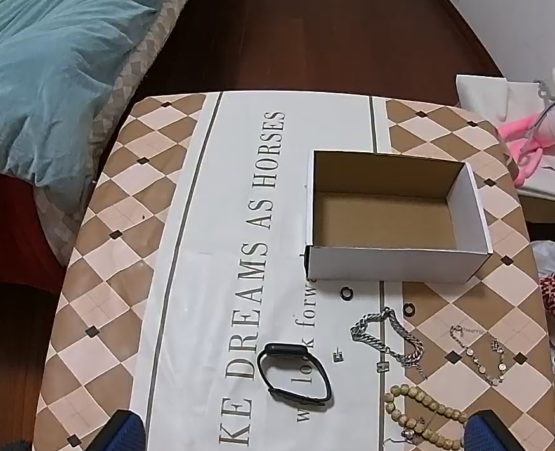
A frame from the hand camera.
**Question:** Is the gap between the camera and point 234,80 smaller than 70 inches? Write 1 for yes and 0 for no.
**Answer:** 1

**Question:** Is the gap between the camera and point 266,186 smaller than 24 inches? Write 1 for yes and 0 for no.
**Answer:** 1

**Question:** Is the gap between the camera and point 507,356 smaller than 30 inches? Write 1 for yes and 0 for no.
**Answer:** 1

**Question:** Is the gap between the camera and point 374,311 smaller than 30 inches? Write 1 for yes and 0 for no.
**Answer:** 1

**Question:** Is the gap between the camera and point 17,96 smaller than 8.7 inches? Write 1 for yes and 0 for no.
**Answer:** 0

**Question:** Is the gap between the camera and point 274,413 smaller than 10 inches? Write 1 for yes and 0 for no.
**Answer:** 0

